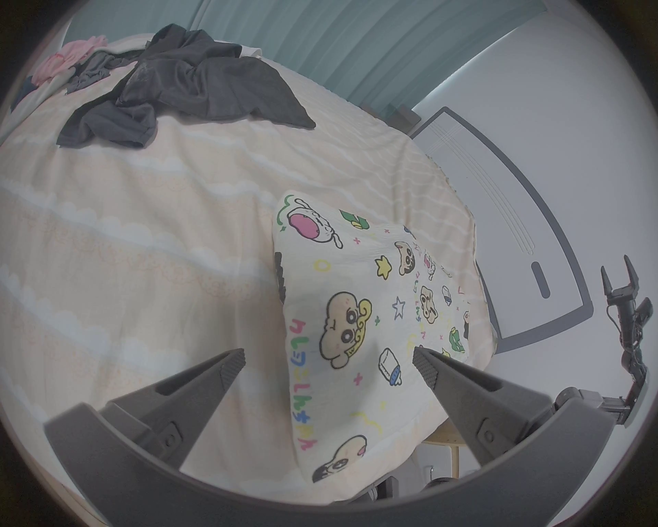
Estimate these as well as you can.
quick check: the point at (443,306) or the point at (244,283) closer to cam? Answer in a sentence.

Out of the point at (443,306) and the point at (244,283), closest to the camera is the point at (244,283).

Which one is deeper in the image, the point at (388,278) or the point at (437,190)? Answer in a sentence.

Of the point at (437,190) and the point at (388,278), the one sitting further away is the point at (437,190).

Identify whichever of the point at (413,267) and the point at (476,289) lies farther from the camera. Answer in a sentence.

Of the point at (413,267) and the point at (476,289), the more distant from the viewpoint is the point at (476,289).

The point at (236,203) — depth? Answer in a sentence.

Seen from the camera, the point at (236,203) lies at a depth of 14.7 cm.

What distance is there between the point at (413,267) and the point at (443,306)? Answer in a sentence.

In the real scene, the point at (413,267) and the point at (443,306) are separated by 9.5 cm, point to point.

